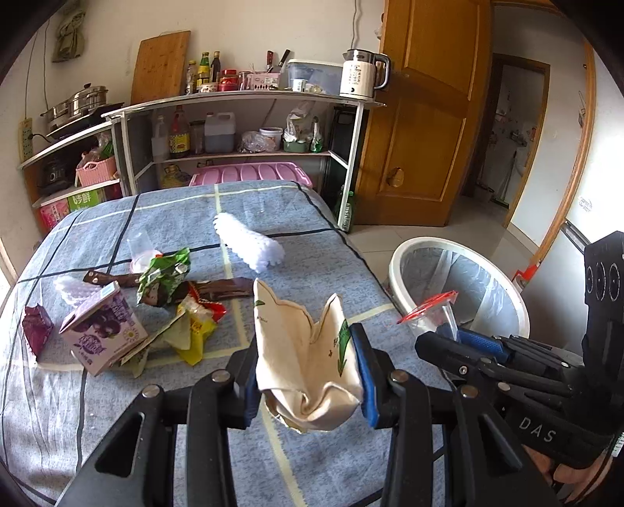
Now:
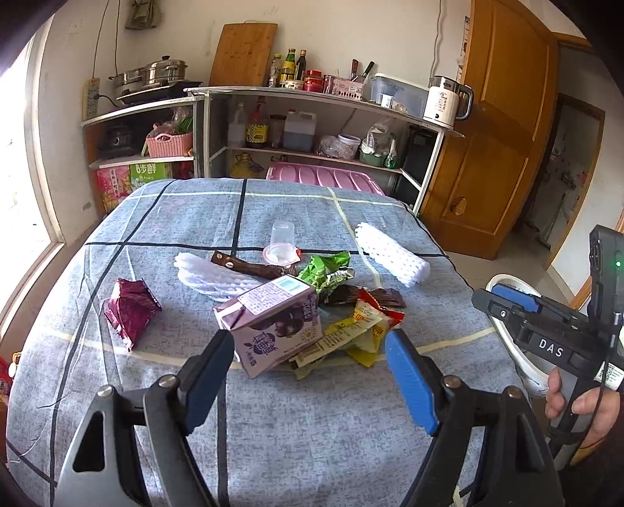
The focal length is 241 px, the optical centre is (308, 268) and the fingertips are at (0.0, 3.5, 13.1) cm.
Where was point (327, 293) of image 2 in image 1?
[167, 293]
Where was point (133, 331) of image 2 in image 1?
[35, 347]
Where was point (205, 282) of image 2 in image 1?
[74, 299]
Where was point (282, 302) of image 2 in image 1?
[93, 306]
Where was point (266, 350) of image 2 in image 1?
[96, 350]
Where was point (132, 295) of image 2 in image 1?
[30, 318]
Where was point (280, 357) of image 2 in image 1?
[112, 357]
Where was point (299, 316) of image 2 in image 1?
[112, 317]
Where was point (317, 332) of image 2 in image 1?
[140, 331]
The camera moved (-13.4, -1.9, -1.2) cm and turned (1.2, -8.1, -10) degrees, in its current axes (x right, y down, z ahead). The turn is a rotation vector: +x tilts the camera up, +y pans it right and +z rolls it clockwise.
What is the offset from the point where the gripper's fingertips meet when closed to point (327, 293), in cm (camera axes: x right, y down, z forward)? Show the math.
Same point in image 1: (167, 293)
Lens distortion: too large to triangulate
Estimated depth ≈ 24.5 cm
Right of the camera = (x − centre x) × depth / focal length = (327 − 308) × 24.5 / 241 = 1.9 cm
Down from the camera = (y − centre y) × depth / focal length = (293 − 268) × 24.5 / 241 = 2.5 cm
From the fingertips = (right, down, depth) − fingertips = (1.9, 2.5, 24.5) − (0.0, 3.5, 13.1) = (1.9, -1.0, 11.4) cm
Between the fingers? no
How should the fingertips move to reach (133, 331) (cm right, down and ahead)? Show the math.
Same point in image 1: (35, 347)
Lens distortion: too large to triangulate
Estimated depth ≈ 16.5 cm
Right of the camera ≈ -15.4 cm
Down from the camera ≈ 5.6 cm
From the fingertips = (right, down, depth) − fingertips = (-15.4, 5.6, 16.5) − (0.0, 3.5, 13.1) = (-15.4, 2.1, 3.4) cm
Between the fingers? no
